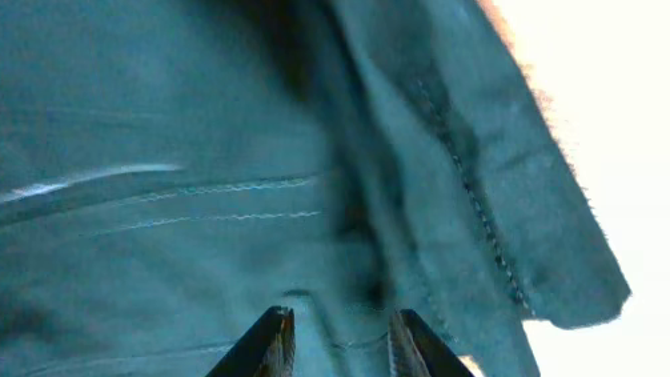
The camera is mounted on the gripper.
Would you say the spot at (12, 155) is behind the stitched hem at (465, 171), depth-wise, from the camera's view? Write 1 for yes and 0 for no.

1

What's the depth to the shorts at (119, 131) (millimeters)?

136 mm, roughly.

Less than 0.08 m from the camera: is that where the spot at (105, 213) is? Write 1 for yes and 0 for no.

0

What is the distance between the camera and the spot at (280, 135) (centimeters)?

Around 12.9 cm.

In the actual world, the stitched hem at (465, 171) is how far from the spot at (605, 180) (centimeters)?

That's roughly 3.5 cm.

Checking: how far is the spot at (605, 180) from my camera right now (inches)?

Approximately 4.4 in.

